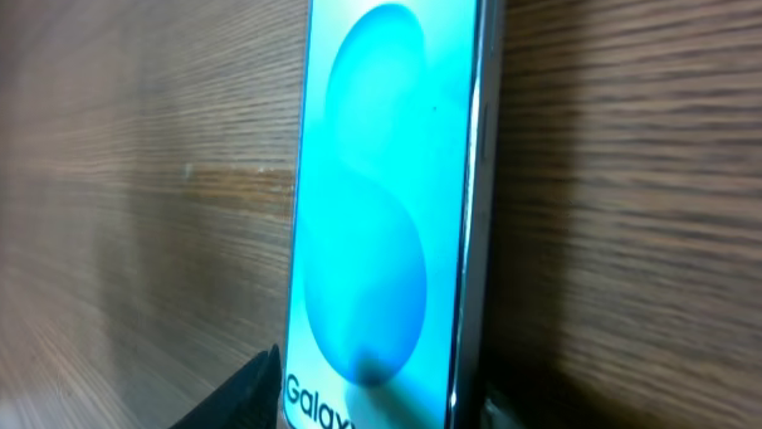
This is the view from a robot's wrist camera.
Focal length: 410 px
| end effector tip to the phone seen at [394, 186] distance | 1.7in. |
